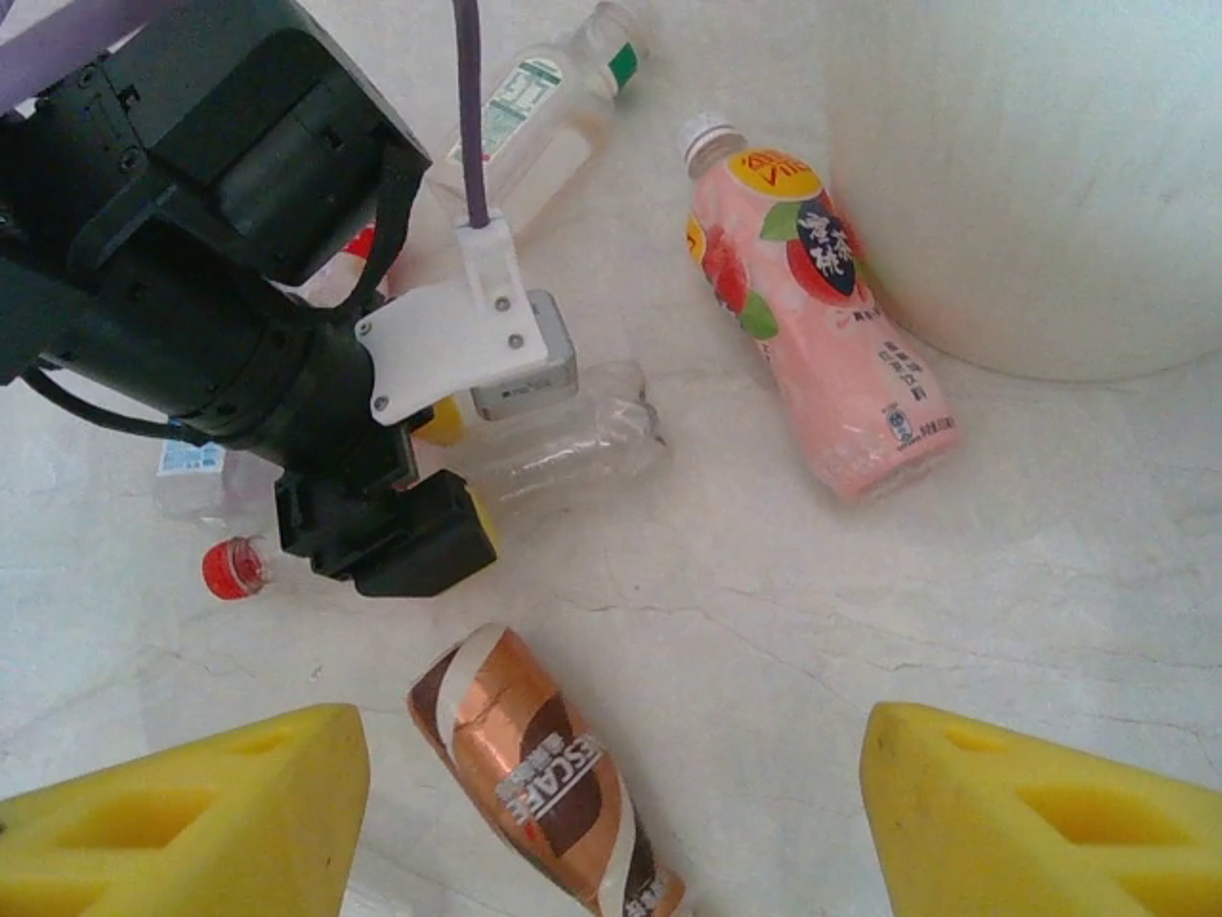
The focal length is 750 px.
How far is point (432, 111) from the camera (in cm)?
49.2
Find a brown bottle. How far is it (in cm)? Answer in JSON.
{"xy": [545, 786], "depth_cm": 29.3}
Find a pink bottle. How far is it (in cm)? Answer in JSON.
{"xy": [810, 306], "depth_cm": 32.4}
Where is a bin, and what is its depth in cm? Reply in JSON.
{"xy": [1070, 170], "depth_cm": 21.4}
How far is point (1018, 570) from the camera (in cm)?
32.5
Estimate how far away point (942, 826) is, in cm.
7.3
